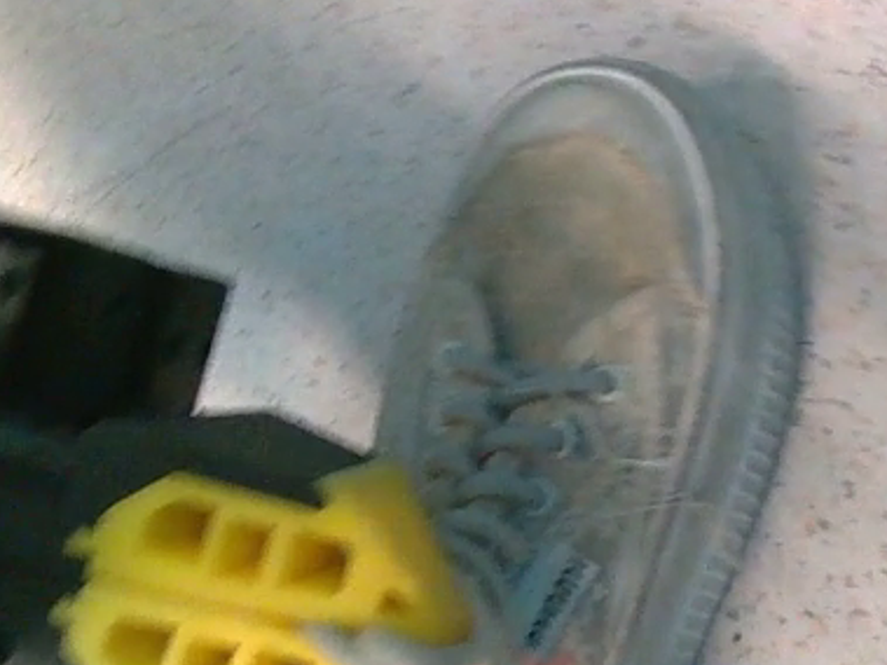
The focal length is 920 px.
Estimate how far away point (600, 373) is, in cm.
21.0
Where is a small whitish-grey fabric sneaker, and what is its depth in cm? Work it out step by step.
Pixel: (586, 413)
Edges: (386, 394), (752, 524)
Size in pixels = √((752 − 386)² + (524 − 394)²) = 388 px
Real size ≈ 9.7 cm
Distance from the camera = focal length × real size / size in pixels = 920 × 9.7 / 388 = 23.0 cm
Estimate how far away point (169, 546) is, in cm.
14.9
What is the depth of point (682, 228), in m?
0.21
